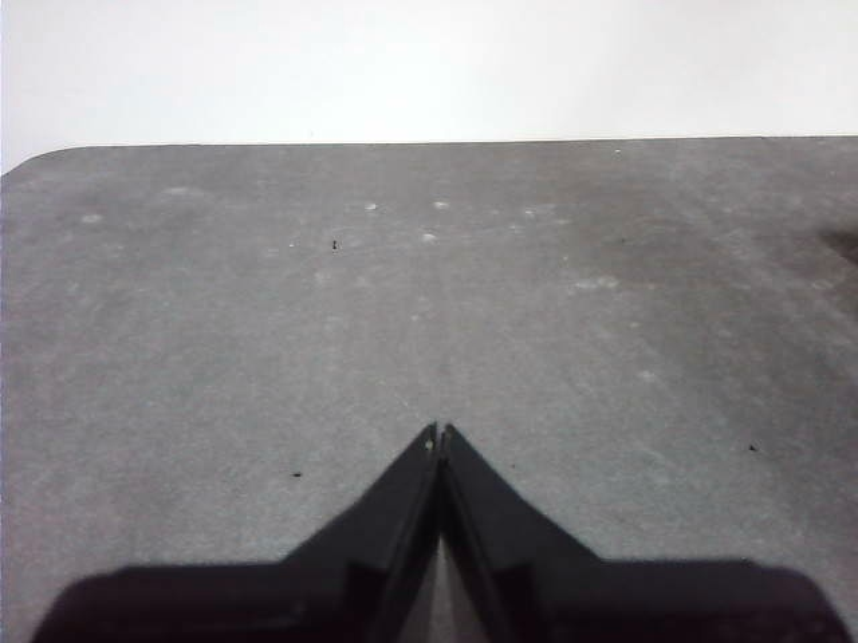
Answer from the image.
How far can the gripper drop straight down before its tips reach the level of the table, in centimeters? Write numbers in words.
Twelve centimetres
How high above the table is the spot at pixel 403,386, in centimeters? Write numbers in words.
Zero centimetres
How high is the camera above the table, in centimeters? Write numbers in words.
Twenty-one centimetres
